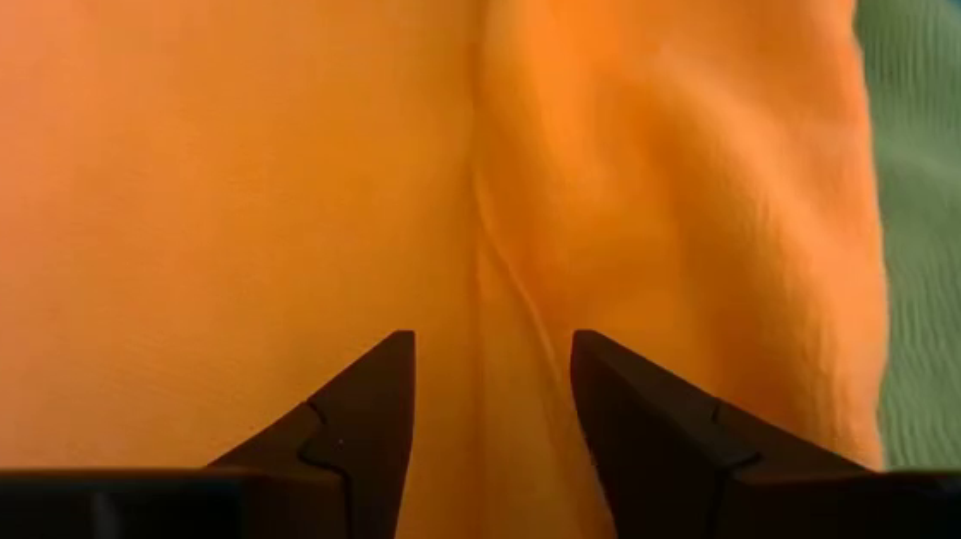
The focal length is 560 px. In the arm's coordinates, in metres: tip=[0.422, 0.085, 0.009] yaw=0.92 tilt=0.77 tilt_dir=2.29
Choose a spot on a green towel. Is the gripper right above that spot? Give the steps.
Green towel: pixel (931, 50)
Spot straight below the gripper: (485, 364)
Offset right in the image ≈ 0.128 m
Offset up in the image ≈ 0.091 m
Image right, in the arm's axes = (cos(yaw), sin(yaw)) = (cos(0.92), sin(0.92)) = (0.606, 0.796)
Image up, in the arm's axes = (-sin(yaw), cos(yaw)) = (-0.796, 0.606)
Move = offset right × image right + offset up × image up = 0.128 × (0.606, 0.796) + 0.091 × (-0.796, 0.606) = (0.005, 0.157) m
Goal = tip + move = (0.422, 0.085) + (0.005, 0.157) = (0.427, 0.242) m
Distance to move = √(0.005² + 0.157²) = 0.157 m
Lined up (within 0.02 m)? 0.157 ≥ 0.02, so no
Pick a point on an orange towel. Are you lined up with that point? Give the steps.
Orange towel: pixel (273, 151)
Spot straight below the gripper: (485, 364)
Offset right in the image ≈ -0.051 m
Offset up in the image ≈ 0.049 m
Image right, in the arm's axes = (cos(yaw), sin(yaw)) = (cos(0.92), sin(0.92)) = (0.606, 0.796)
Image up, in the arm's axes = (-sin(yaw), cos(yaw)) = (-0.796, 0.606)
Move = offset right × image right + offset up × image up = -0.051 × (0.606, 0.796) + 0.049 × (-0.796, 0.606) = (-0.070, -0.011) m
Goal = tip + move = (0.422, 0.085) + (-0.070, -0.011) = (0.352, 0.074) m
Distance to move = √((-0.070)² + (-0.011)²) = 0.071 m
Lined up (within 0.02 m)? 0.071 ≥ 0.02, so no
